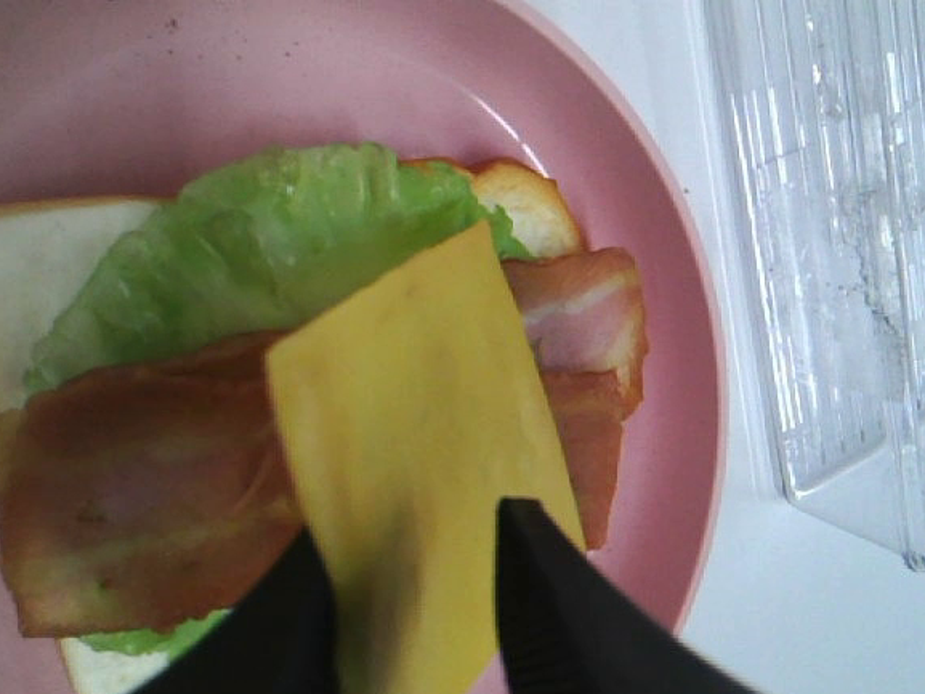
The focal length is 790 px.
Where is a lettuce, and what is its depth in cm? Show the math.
Location: (278, 233)
Edges: (230, 165), (279, 327)
Size in the image = sqrt((279 - 230)**2 + (327 - 165)**2) = 169 px
Real size ~ 3.1 cm
Depth = focal length * real size / size in the image = 790 * 3.1 / 169 = 14.5 cm
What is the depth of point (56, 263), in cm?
13.4
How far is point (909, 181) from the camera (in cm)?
28.4
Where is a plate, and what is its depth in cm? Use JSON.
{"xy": [47, 96], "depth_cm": 14.2}
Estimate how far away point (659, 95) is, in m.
0.227
